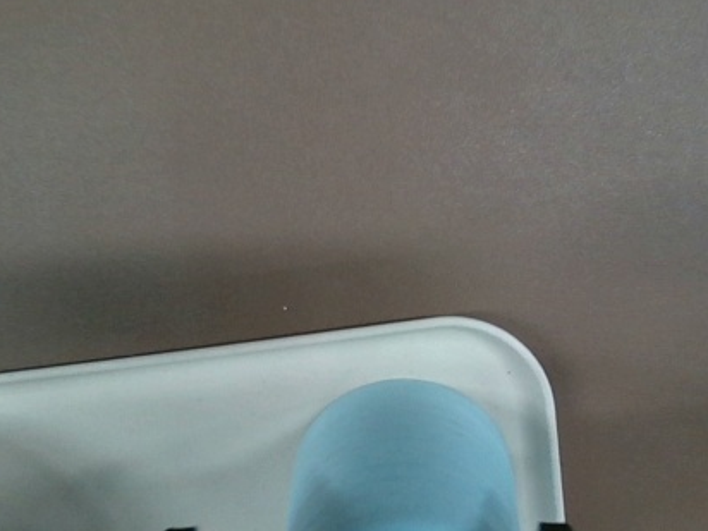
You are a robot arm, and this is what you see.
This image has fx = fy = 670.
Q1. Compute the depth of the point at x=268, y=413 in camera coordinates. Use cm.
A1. 22.1

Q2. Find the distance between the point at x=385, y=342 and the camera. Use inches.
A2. 8.5

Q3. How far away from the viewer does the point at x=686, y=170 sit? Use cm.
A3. 20.7

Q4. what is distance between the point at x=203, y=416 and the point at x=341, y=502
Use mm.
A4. 86

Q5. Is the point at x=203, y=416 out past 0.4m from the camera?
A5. no

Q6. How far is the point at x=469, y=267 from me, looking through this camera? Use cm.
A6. 21.4

